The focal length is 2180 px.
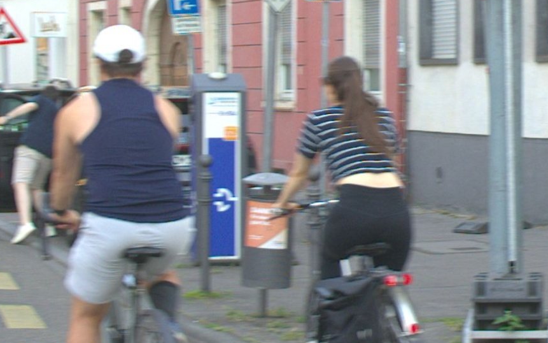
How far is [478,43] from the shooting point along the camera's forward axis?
25682 mm

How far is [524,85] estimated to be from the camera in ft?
77.8

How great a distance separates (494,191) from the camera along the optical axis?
82.1 feet

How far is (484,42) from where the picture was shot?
25075mm

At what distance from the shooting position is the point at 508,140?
24432 mm

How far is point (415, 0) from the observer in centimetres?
2740

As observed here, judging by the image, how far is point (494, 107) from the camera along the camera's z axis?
24978 millimetres

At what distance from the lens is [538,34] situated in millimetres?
23987

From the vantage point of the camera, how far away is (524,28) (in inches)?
949
